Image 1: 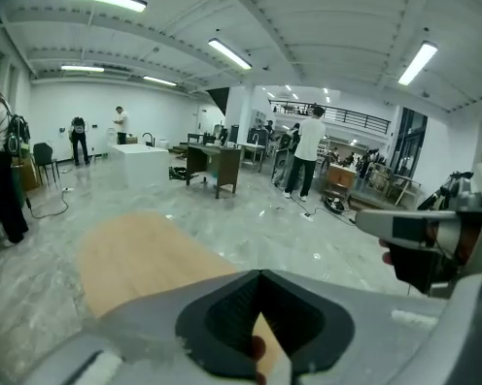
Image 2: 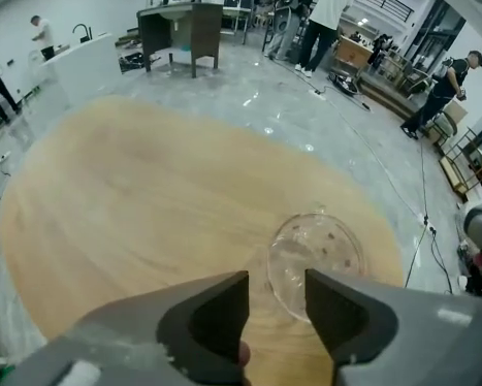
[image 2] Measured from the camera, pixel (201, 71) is 150 centimeters away.
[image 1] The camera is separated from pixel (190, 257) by 55 centimeters.
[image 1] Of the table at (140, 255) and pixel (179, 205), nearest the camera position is the table at (140, 255).
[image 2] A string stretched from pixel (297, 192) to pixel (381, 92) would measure 335 centimeters.
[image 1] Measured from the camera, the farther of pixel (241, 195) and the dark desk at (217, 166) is pixel (241, 195).
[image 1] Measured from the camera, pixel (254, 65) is 278 centimeters away.
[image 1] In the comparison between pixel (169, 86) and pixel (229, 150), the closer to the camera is pixel (229, 150).
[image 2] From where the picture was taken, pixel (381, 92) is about 178 centimeters away.
